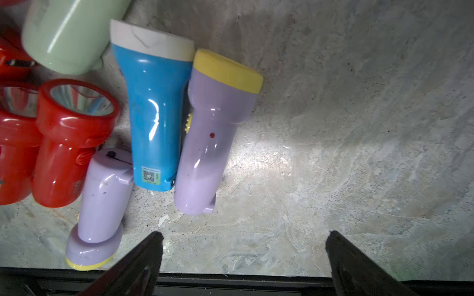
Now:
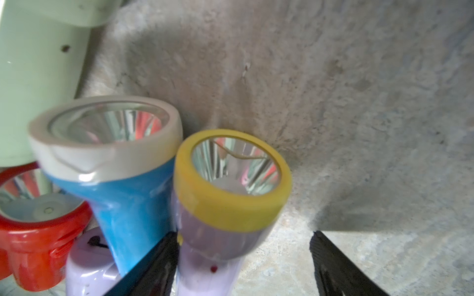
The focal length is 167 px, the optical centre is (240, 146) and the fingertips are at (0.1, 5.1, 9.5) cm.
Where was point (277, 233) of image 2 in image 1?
[255, 147]
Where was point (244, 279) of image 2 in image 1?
[229, 196]
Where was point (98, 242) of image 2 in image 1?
[114, 156]
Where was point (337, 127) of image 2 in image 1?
[293, 59]
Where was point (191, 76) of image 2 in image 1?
[202, 20]
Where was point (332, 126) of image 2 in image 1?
[290, 59]
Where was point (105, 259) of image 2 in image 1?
[122, 165]
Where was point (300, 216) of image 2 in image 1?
[271, 130]
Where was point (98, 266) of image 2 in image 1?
[117, 168]
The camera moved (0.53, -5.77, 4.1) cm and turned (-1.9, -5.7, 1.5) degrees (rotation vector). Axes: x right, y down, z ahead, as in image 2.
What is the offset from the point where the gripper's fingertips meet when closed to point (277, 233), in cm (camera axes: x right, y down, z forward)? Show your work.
In image 1: (255, 147)
Lens distortion: small
With the camera's turn undone = (255, 147) rotated by (1.9, 5.7, -1.5) degrees = (272, 141)
Shift in y = 141 - 233 = -92 px
Pixels from centre = 141 - 146 = -5 px
Depth = (focal length * move down - pixels from centre * move ahead) / shift = (167 * (-5.77) - (-5) * 4.1) / (-92) = (-963.59 - (-20.5)) / (-92) = -943.09 / (-92) = 10.3 cm
Right of the camera ≈ 2.3 cm
Down from the camera ≈ 5.0 cm
From the fingertips = (right, down, depth) - fingertips = (2.3, 5.0, 10.3) - (0.1, 5.1, 9.5) = (2.2, -0.1, 0.8) cm
Between the fingers? maybe
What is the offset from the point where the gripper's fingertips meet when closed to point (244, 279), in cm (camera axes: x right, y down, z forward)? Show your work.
In image 1: (229, 196)
Lens distortion: small
With the camera's turn undone = (229, 196) rotated by (1.9, 5.7, -1.5) degrees = (247, 190)
Shift in y = 190 - 279 = -89 px
Pixels from centre = 190 - 146 = 44 px
Depth = (focal length * move down - pixels from centre * move ahead) / shift = (167 * (-5.77) - 44 * 4.1) / (-89) = (-963.59 - 180.4) / (-89) = -1143.99 / (-89) = 12.9 cm
Right of the camera ≈ 0.3 cm
Down from the camera ≈ 9.7 cm
From the fingertips = (right, down, depth) - fingertips = (0.3, 9.7, 12.9) - (0.1, 5.1, 9.5) = (0.2, 4.6, 3.4) cm
Between the fingers? no
